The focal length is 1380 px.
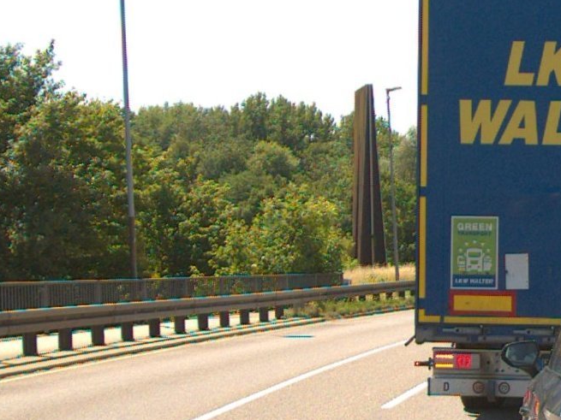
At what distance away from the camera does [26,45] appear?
120 feet

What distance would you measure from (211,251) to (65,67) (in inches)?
458

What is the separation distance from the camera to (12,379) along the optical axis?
18.5 meters

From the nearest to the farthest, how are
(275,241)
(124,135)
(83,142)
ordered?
(83,142) → (124,135) → (275,241)

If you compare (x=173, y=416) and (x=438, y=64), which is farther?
(x=173, y=416)

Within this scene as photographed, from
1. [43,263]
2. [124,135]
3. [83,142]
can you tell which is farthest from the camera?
[124,135]

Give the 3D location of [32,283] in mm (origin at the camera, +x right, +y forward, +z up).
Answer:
(-5581, 32960, -1615)

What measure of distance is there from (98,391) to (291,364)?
4.73 meters

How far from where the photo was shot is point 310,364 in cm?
2042

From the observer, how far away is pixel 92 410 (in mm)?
14376

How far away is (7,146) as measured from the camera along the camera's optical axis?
36.7 metres

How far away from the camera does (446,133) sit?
11.6 m

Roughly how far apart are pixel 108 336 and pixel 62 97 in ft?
28.7

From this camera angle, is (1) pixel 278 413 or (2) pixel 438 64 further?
(1) pixel 278 413

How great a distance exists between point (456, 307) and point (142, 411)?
409 cm

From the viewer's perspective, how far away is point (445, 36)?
38.2ft

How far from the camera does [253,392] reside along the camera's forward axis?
53.0 ft

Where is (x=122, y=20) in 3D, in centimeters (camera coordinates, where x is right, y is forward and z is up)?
(-361, 3353, 421)

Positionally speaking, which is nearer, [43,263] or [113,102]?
[43,263]

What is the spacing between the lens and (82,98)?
34258mm

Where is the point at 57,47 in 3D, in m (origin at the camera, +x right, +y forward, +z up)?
(-5.81, 38.24, 4.10)

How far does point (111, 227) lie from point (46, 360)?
48.7 feet

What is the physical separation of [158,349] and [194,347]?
0.77 meters
